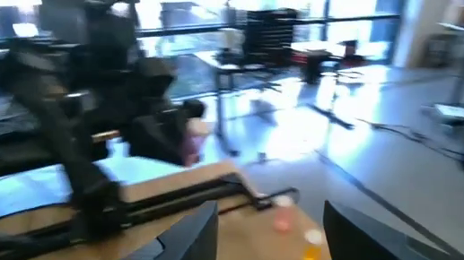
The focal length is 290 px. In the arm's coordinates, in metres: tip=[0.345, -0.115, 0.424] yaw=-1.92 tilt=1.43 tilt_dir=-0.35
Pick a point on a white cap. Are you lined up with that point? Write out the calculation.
White cap: at (312, 236)
Going straight down, the gripper lands: below the image
Gap right in the image ≈ 0.075 m
Gap up in the image ≈ 0.217 m
Image right, in the arm's axes = (cos(yaw), sin(yaw)) = (cos(-1.92), sin(-1.92)) = (-0.342, -0.940)
Image up, in the arm's axes = (-sin(yaw), cos(yaw)) = (0.940, -0.342)
Move = gap right · image right + gap up · image up = 0.075 · (-0.342, -0.940) + 0.217 · (0.940, -0.342) = (0.178, -0.145) m
Target = tip + move = (0.345, -0.115) + (0.178, -0.145) = (0.523, -0.260) m
Distance to move = √(0.178² + (-0.145)²) = 0.230 m
Lined up (within 0.02 m)? 0.230 ≥ 0.02, so no
